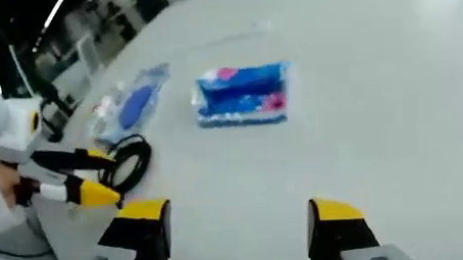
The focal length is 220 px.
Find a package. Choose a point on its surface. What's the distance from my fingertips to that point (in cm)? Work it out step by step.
Where the fingertips would meet: pixel (251, 192), depth ≈ 12.8 cm
Package: pixel (229, 95), depth ≈ 29.7 cm
Ahead = object depth − fingertip depth = 29.7 − 12.8 = 16.9 cm
Right of the fingertips ≈ -1.7 cm
Down from the fingertips ≈ -6.8 cm
Total distance = √(ahead² + right² + down²) = √(16.9² + (-1.7)² + (-6.8)²) = 18.3 cm
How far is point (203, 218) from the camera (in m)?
0.20
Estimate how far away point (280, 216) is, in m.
0.17
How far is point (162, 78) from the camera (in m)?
0.44
